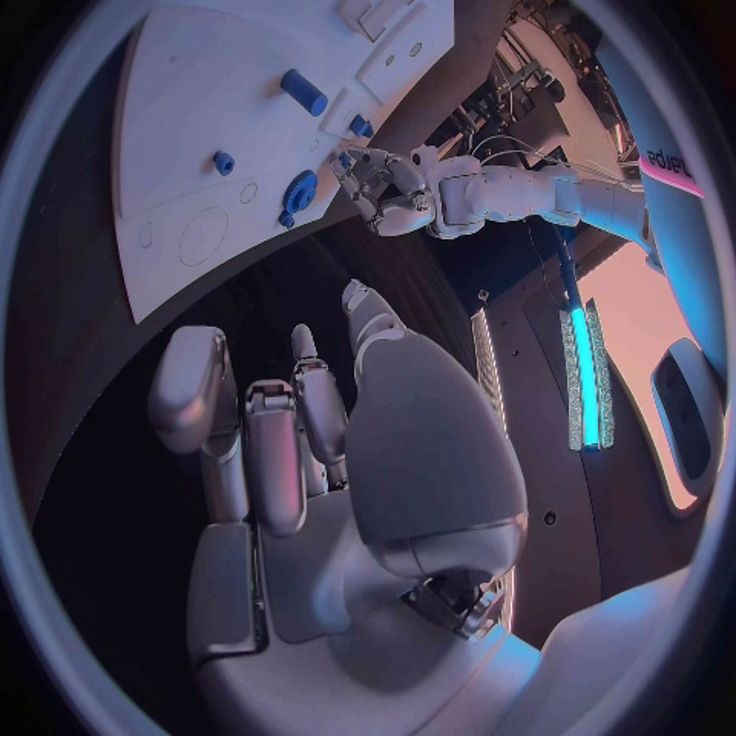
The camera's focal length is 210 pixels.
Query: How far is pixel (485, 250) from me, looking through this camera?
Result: 2.44 meters
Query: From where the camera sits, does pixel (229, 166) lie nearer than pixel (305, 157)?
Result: yes
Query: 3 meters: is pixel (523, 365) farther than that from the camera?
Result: no
